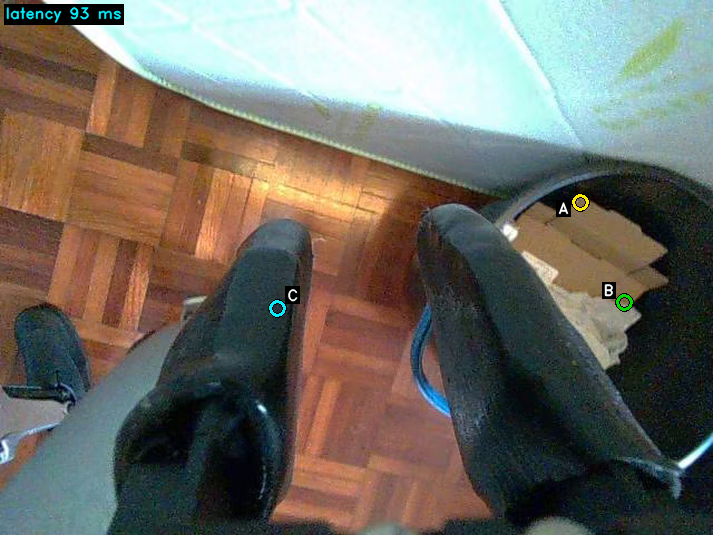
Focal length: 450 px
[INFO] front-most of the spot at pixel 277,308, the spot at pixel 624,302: spot at pixel 277,308
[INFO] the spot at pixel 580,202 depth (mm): 448
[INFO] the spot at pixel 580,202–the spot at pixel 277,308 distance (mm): 453
